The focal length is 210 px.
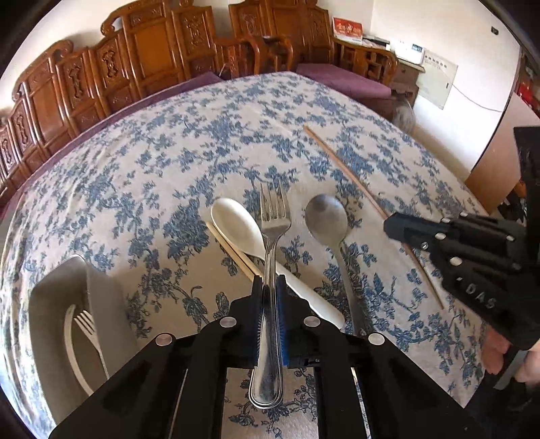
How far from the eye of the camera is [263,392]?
0.100m

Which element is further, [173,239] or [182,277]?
[173,239]

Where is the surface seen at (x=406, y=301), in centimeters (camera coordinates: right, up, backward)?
(12.9, -6.7, -15.6)

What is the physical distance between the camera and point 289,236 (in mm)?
196

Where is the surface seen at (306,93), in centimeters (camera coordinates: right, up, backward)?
(8.7, 32.0, -40.5)

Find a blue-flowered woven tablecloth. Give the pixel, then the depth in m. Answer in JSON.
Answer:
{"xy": [169, 176], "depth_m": 0.247}

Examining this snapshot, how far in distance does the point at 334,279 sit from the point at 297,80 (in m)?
0.546

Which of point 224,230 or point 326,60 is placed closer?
point 224,230

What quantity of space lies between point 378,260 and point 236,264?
135 mm

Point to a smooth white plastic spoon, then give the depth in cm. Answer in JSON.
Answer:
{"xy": [238, 228], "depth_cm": 18.1}

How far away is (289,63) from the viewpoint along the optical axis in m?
0.570

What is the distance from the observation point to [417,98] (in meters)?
1.082

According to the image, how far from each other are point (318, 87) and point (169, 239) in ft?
1.649

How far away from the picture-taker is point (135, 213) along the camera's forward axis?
0.215 metres

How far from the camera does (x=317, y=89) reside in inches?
16.66

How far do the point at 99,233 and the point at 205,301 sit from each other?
175 mm

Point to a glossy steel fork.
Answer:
(270, 270)

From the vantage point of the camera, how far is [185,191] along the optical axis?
0.756ft

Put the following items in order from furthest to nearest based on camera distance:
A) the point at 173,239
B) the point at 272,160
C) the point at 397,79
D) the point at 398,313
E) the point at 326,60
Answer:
the point at 326,60, the point at 397,79, the point at 272,160, the point at 173,239, the point at 398,313

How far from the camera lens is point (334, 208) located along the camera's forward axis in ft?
0.687
